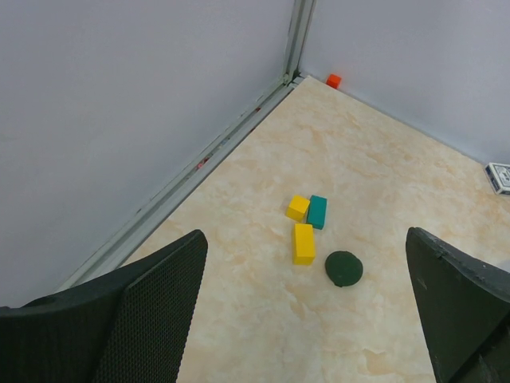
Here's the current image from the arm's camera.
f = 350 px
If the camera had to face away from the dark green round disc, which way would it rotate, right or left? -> Left.
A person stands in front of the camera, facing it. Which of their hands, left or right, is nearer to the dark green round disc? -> Left.
